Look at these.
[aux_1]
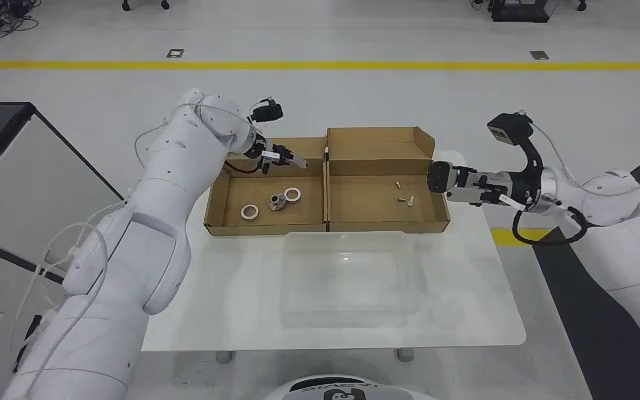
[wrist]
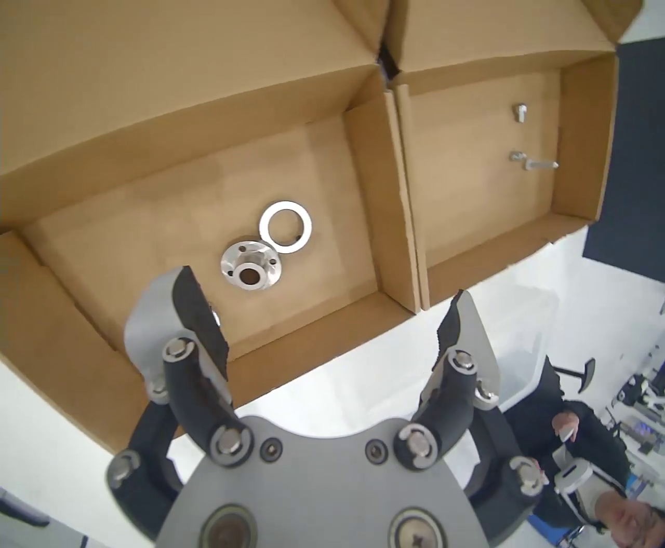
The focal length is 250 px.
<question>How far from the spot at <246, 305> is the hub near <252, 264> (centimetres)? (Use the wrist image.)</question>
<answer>Around 6.4 cm.</answer>
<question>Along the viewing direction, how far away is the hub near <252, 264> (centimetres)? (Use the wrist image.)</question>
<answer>Around 21.9 cm.</answer>
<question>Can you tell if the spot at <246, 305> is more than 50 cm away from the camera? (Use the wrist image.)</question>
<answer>No.</answer>
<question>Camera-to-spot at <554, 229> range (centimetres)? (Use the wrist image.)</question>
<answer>Around 33.8 cm.</answer>
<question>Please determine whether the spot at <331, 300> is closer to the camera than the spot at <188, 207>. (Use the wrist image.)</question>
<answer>No.</answer>
